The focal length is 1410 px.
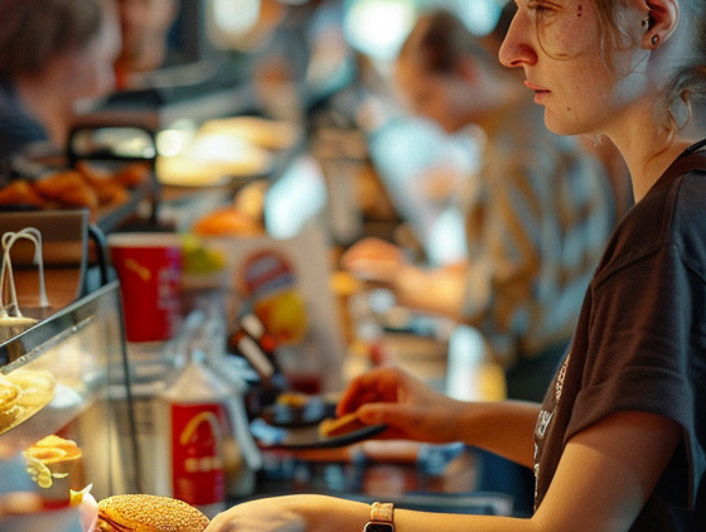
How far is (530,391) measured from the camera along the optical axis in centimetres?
408

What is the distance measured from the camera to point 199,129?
644cm

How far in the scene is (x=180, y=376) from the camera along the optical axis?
278 centimetres

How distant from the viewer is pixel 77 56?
4.17m

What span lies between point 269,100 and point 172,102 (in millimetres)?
3253

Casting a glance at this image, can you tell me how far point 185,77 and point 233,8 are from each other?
313 inches

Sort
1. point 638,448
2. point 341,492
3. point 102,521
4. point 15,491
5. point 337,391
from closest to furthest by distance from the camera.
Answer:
point 15,491 → point 638,448 → point 102,521 → point 341,492 → point 337,391

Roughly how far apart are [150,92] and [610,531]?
14.4 feet

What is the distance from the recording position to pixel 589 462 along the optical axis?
1.56 metres

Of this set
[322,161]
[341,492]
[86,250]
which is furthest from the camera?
[322,161]

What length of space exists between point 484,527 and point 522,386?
96.7 inches

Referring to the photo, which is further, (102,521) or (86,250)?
(86,250)

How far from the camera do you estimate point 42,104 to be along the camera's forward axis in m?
4.20

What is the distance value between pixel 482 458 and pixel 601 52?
2.21 meters

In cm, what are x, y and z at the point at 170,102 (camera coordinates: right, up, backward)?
(-76, 68, -584)

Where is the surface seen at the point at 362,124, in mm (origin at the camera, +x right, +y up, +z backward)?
(47, 711, -7038)

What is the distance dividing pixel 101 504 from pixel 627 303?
86 centimetres

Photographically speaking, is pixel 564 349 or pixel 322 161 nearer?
pixel 564 349

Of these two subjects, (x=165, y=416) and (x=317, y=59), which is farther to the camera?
(x=317, y=59)

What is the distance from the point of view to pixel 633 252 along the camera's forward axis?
5.26 ft

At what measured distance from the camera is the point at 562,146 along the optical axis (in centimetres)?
413

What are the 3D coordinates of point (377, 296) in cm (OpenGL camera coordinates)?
(9, -11, -535)

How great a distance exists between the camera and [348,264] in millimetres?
5039
